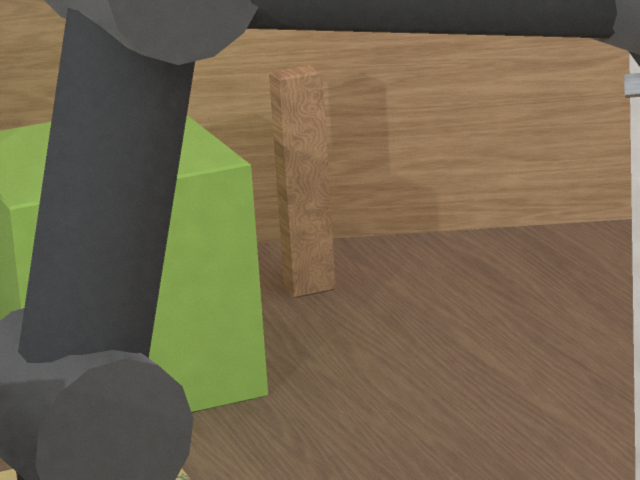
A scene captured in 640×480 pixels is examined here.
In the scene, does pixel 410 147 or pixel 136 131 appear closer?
pixel 136 131

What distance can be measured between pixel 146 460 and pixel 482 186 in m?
2.987

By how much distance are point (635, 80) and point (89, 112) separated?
0.407 meters

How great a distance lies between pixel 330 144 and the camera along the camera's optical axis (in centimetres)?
430.5

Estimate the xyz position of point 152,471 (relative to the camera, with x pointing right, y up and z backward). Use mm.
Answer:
(-100, -138, -1395)

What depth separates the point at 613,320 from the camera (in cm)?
392.1

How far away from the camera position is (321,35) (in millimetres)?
4233

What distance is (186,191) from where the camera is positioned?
139.79 inches

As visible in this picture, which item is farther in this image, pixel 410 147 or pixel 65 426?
pixel 410 147

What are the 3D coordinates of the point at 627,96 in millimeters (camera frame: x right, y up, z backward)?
(205, 96, -1562)

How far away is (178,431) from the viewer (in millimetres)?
1397

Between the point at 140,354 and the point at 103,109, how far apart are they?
0.497ft

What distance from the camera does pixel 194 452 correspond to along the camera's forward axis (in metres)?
3.540

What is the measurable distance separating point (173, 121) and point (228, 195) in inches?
87.43

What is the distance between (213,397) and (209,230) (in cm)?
27.7

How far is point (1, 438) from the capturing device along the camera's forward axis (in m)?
1.393

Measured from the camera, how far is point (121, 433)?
137.6 cm

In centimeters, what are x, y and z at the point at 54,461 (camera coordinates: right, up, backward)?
(-15.4, -12.8, -135.8)

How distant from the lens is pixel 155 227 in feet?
4.500

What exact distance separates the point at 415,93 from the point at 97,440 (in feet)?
9.669
